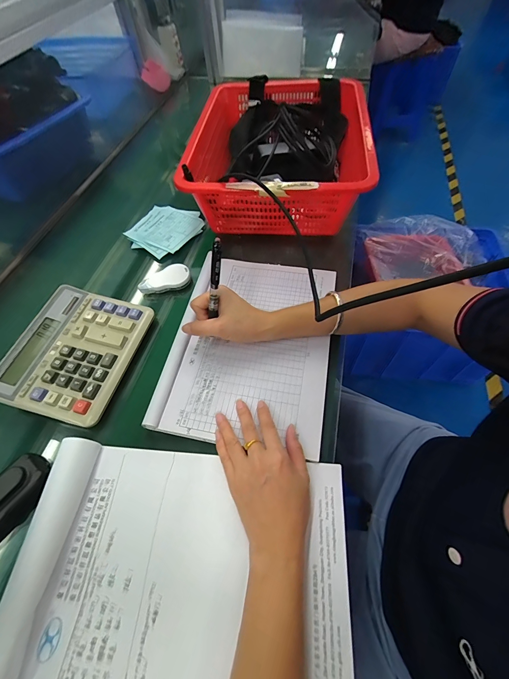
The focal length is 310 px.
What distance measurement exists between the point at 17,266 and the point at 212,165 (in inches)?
21.08

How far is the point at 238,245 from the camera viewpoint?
570 mm

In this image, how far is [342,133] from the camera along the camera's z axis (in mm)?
665

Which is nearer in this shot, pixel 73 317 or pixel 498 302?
pixel 498 302

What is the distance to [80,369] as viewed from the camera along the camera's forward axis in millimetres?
407

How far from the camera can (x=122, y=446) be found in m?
0.371

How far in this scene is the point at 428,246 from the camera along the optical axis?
3.610 ft

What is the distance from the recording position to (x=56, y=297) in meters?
0.462

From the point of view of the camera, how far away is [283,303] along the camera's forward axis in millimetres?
468

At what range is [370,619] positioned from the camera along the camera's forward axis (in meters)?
0.408

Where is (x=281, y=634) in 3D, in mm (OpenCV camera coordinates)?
(22, 235, 244)

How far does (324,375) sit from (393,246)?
89.6 centimetres

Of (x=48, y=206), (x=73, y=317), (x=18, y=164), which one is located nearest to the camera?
(x=73, y=317)

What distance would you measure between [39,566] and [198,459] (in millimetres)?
177

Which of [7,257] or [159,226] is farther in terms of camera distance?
[7,257]

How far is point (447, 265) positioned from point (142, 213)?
1.052 metres

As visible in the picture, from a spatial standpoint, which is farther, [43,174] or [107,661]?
[43,174]

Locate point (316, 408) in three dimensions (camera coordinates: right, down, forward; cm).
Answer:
(7.7, 8.6, 38.0)

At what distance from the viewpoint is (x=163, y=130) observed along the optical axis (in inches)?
40.66

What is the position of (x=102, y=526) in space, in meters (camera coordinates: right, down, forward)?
(-0.163, 0.201, 0.330)

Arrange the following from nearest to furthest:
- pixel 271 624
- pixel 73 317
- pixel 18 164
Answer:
pixel 271 624
pixel 73 317
pixel 18 164

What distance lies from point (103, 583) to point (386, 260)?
1.132 meters

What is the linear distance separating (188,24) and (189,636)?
130.0 cm
